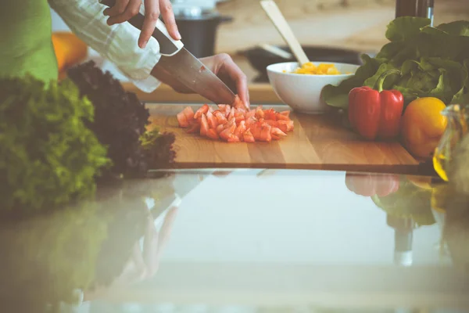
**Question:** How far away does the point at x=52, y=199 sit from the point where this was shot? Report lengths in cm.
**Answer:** I'd estimate 113.2 cm.

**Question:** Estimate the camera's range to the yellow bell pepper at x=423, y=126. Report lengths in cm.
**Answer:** That's 146.6 cm.

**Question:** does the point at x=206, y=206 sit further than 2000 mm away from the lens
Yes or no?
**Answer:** No

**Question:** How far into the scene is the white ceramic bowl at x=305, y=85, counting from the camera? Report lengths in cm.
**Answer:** Approximately 171.5 cm.

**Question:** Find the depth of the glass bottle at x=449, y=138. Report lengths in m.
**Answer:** It's 1.224 m away.

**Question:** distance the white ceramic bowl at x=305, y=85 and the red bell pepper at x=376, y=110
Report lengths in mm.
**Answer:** Just about 223 mm.

